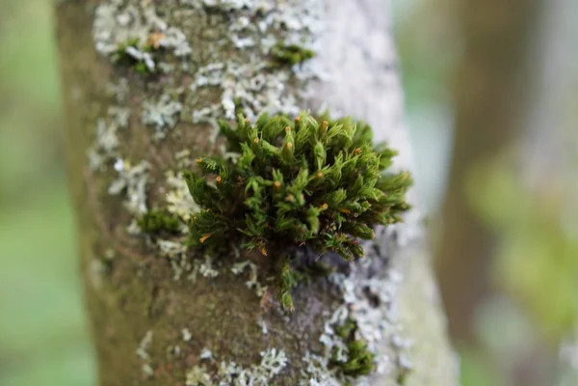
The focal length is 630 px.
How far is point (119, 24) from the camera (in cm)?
11.9
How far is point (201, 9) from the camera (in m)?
0.115
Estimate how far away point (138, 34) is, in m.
0.117
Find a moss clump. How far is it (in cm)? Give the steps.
Pixel: (297, 189)
Edge pixels: (193, 197), (410, 179)
Size in pixels = sqrt((410 - 193)^2 + (197 - 179)^2) = 218 px
Actual size ≈ 3.4 cm
Distance from the camera = focal length * actual size / size in pixels = 630 * 3.4 / 218 = 9.8 cm
